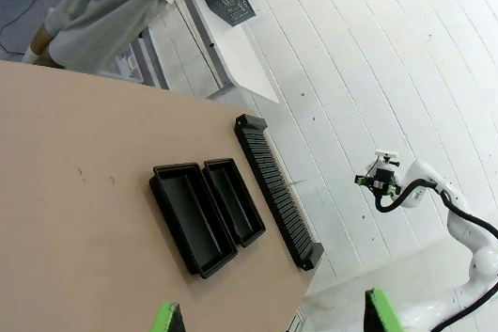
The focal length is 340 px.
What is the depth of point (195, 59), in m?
2.33
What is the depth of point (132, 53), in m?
2.06
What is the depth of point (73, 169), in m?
0.38
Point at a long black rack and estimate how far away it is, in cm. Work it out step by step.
Pixel: (276, 192)
Edge pixels: (244, 115), (314, 267)
Apparent span = √((314 − 244)² + (267 − 115)²) = 167 px
Real span ≈ 47.9 cm
Depth = focal length × real span / apparent span = 340 × 47.9 / 167 = 97.5 cm
